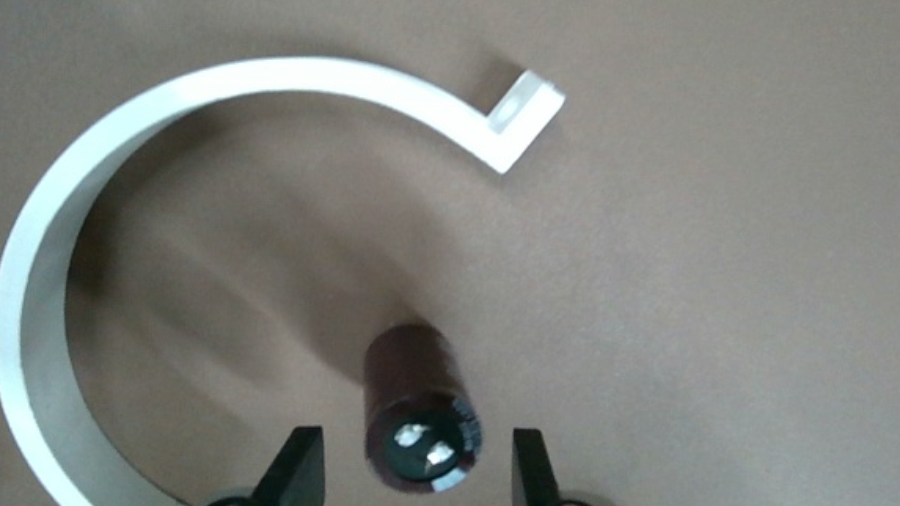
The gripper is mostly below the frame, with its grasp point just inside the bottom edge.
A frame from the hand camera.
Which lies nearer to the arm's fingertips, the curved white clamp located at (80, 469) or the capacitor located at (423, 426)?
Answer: the capacitor
